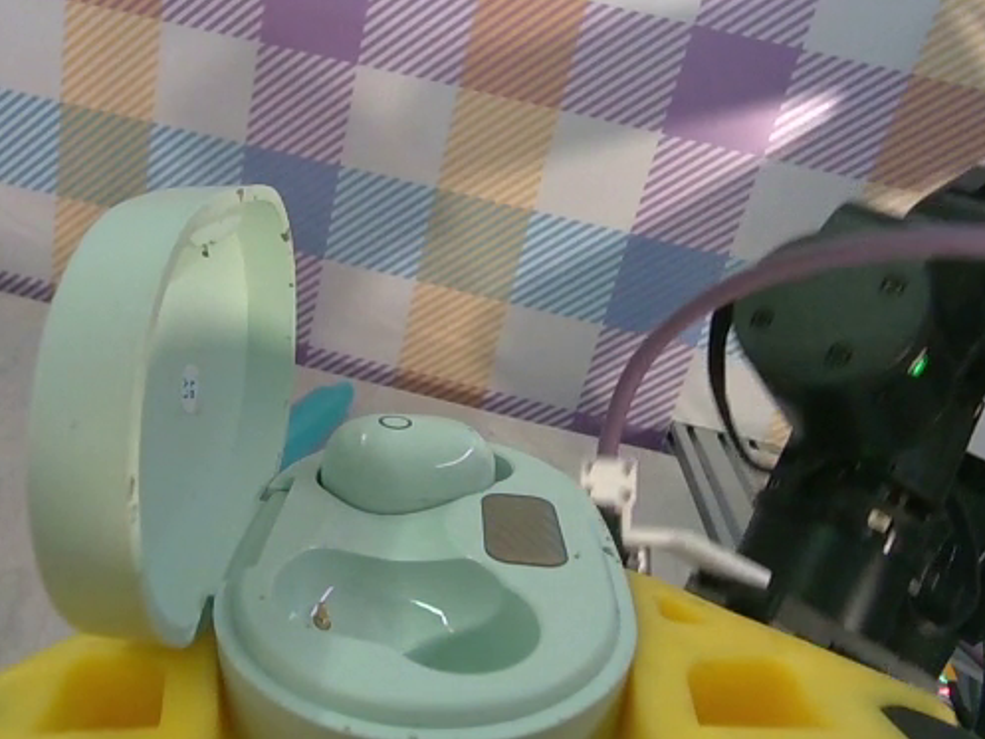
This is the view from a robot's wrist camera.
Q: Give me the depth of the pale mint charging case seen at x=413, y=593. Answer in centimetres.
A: The pale mint charging case seen at x=413, y=593 appears at a camera distance of 7.3 cm.
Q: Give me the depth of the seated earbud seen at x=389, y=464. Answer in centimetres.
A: The seated earbud seen at x=389, y=464 appears at a camera distance of 8.8 cm.
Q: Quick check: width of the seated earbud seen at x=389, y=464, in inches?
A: To grasp the seated earbud seen at x=389, y=464, the gripper must open about 0.4 in.
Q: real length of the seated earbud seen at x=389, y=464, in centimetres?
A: The actual length of the seated earbud seen at x=389, y=464 is close to 2.0 cm.
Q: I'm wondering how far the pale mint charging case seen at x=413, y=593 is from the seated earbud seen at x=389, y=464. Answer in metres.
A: The distance of the seated earbud seen at x=389, y=464 from the pale mint charging case seen at x=413, y=593 is about 0.017 m.
